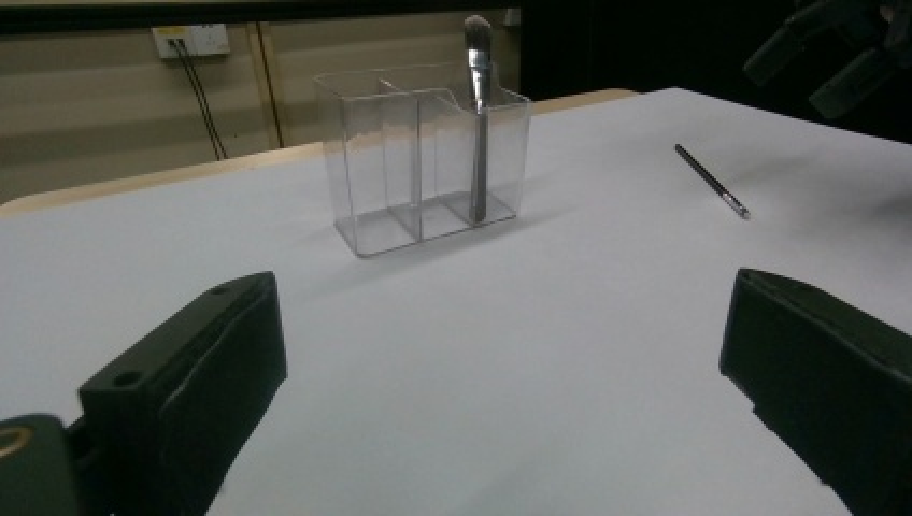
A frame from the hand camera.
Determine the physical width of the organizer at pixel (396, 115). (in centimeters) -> 12.8 cm
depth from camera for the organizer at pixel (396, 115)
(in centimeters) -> 25.9 cm
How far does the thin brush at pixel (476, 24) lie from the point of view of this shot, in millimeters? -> 321 mm
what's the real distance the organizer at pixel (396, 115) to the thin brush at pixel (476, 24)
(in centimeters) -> 11.3 cm
